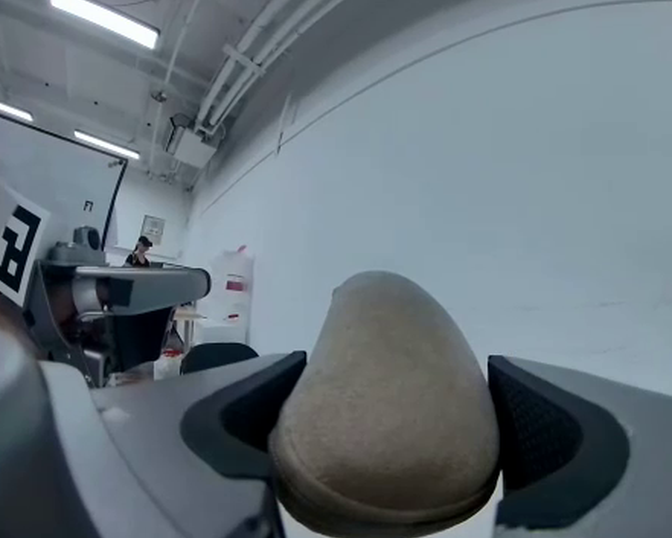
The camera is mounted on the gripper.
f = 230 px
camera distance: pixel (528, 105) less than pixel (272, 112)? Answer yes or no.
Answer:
Yes.
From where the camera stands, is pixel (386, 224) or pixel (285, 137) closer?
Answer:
pixel (386, 224)
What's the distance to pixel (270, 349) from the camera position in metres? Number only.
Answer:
1.26
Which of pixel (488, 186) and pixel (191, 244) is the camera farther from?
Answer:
pixel (191, 244)
